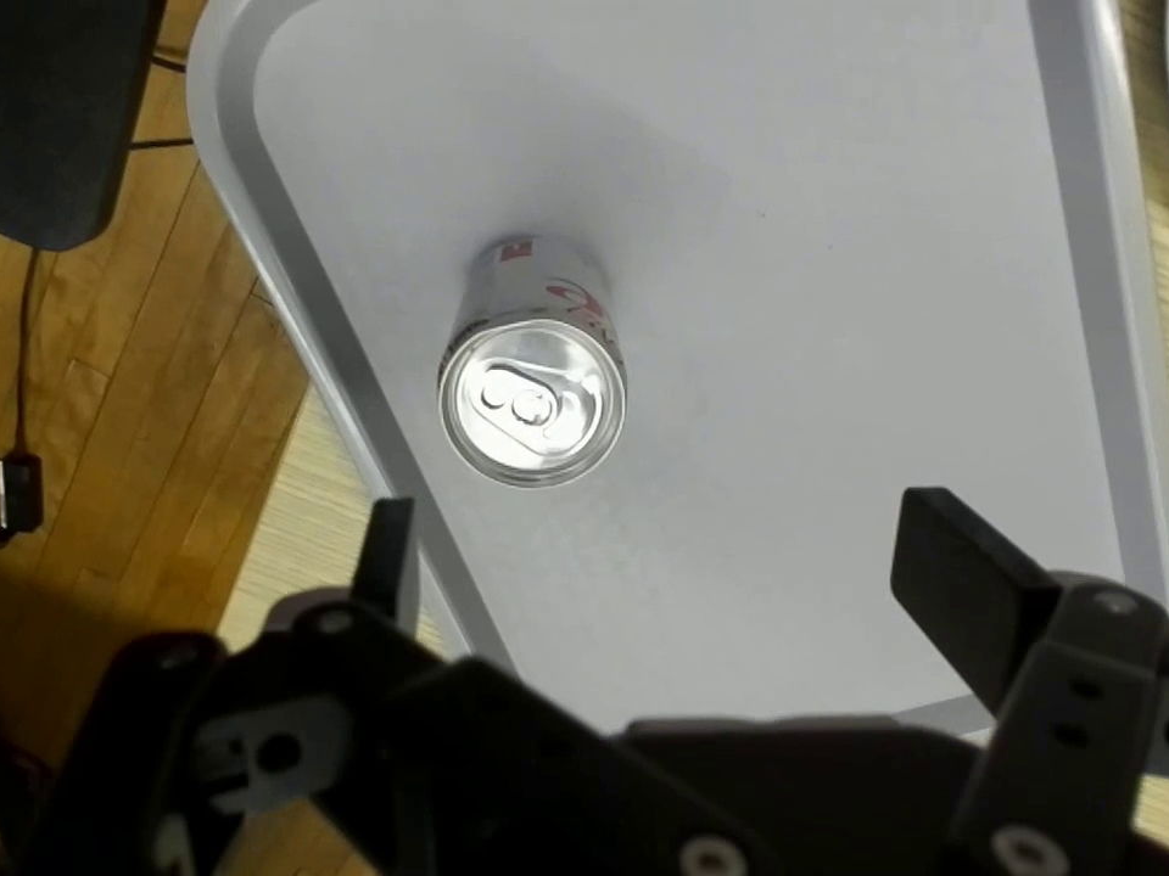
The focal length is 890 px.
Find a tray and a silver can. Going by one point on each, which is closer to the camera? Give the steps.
Tray: pixel (837, 172), depth ≈ 32.5 cm
Silver can: pixel (533, 381), depth ≈ 25.4 cm
Comparison: 25.4 < 32.5
Answer: silver can
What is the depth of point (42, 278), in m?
1.15
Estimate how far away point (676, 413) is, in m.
0.37
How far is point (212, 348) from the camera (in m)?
1.17
